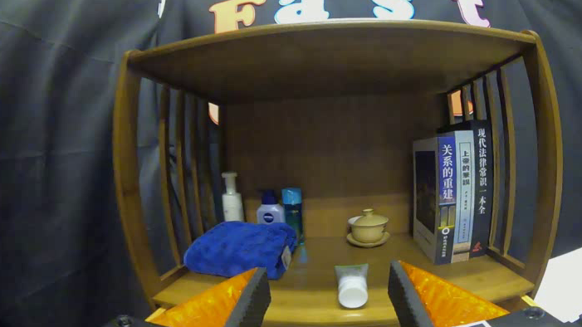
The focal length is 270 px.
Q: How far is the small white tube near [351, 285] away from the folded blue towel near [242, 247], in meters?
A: 0.208
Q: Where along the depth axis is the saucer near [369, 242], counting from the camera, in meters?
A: 0.534
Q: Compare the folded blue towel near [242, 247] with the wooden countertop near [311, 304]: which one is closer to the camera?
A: wooden countertop
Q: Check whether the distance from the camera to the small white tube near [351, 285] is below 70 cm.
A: yes
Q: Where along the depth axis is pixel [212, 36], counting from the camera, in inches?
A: 11.8
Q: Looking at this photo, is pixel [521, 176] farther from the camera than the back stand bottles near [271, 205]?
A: yes
